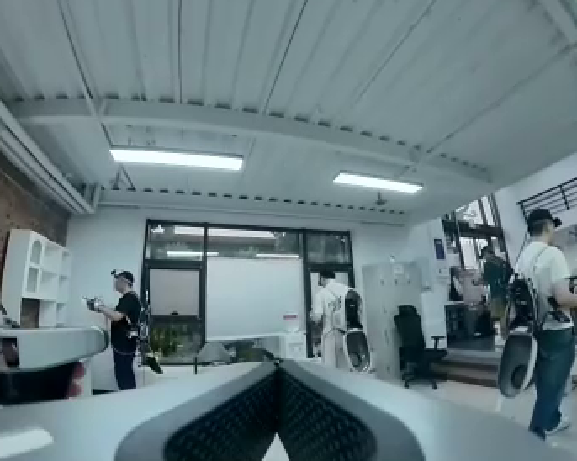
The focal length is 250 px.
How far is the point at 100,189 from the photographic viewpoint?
3.005m

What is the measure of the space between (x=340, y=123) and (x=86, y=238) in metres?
3.570

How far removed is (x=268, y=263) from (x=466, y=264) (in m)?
4.049

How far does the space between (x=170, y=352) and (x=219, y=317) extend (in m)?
0.876

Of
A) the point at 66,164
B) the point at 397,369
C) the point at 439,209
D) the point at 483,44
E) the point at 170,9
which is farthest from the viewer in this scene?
the point at 439,209

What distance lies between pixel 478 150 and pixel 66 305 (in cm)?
546.4

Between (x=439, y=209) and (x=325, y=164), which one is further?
(x=439, y=209)

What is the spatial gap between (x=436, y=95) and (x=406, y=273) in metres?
2.801

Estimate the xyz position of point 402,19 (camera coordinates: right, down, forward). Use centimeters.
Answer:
(72.6, -132.1, 124.7)

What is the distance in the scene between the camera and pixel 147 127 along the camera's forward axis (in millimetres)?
2092

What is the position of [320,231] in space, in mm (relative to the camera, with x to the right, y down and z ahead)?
(560, 14, 4392)

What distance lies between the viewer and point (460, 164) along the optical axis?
288.6cm

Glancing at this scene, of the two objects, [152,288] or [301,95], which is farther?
[152,288]

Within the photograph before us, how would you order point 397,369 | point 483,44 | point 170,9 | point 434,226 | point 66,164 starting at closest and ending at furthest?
point 170,9
point 483,44
point 66,164
point 397,369
point 434,226

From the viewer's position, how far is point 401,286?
3.762 metres

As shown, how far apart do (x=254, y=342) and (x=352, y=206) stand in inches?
107.83

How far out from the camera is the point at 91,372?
2.388 meters

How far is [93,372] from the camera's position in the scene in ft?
7.874

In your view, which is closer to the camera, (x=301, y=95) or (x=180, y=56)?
(x=180, y=56)

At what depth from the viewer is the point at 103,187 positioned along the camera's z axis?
309.1 cm

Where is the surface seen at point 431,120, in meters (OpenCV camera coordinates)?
(1.392, -1.070, 2.180)

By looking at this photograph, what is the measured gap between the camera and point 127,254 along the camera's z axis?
3149 millimetres

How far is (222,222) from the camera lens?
3873 mm
